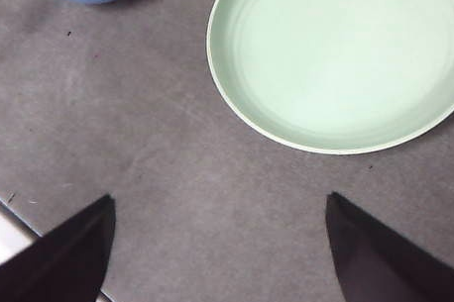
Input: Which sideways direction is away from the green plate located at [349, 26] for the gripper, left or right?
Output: Left
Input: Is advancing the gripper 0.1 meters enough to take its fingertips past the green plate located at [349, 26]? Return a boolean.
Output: False
